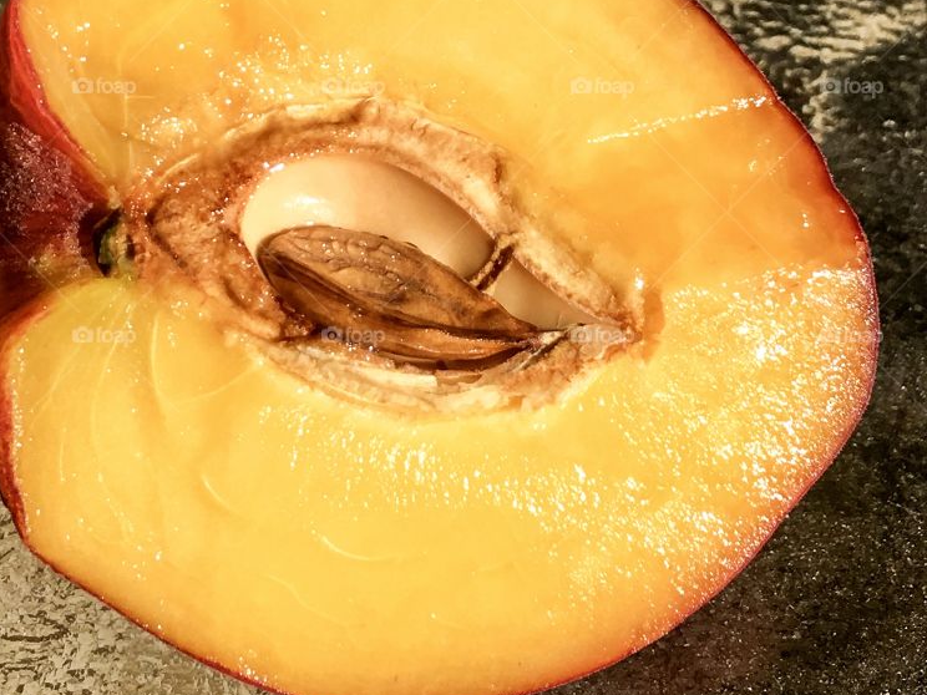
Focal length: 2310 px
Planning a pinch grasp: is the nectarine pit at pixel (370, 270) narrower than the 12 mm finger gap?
No.
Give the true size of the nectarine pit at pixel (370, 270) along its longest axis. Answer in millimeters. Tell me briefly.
Somewhere around 42 mm.
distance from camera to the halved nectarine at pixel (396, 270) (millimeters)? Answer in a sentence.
That's 184 mm.
